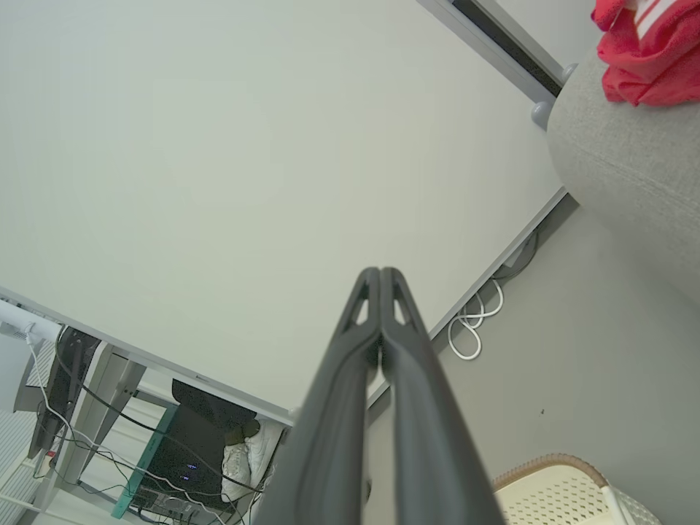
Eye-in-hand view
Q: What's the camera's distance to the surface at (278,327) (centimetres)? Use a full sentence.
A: The range from the camera to the surface at (278,327) is 89.0 cm.
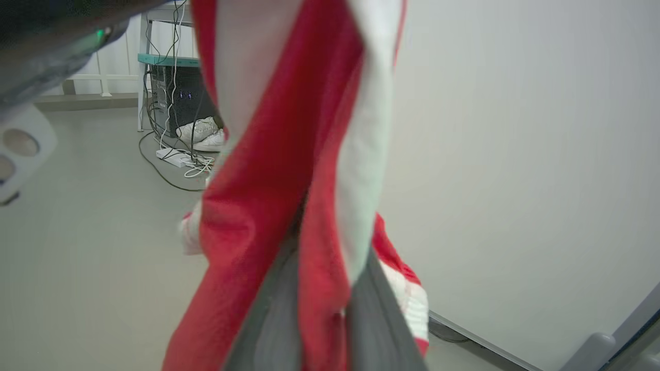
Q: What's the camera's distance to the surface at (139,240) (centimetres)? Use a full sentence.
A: The range from the camera to the surface at (139,240) is 83.0 cm.
